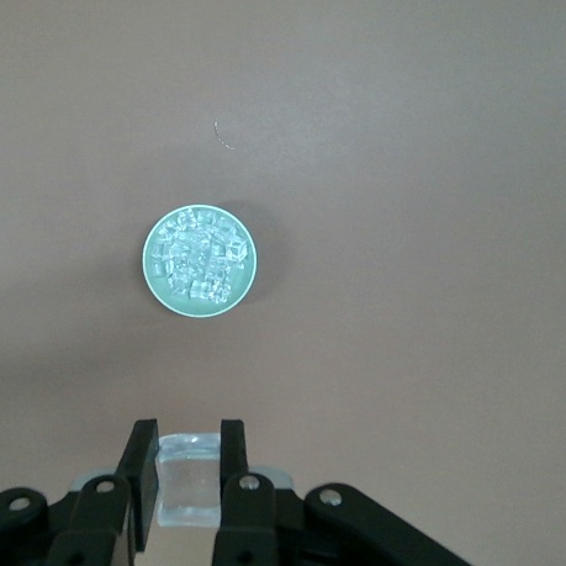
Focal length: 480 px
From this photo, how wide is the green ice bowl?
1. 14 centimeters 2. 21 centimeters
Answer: 1
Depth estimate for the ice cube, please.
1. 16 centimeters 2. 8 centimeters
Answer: 1
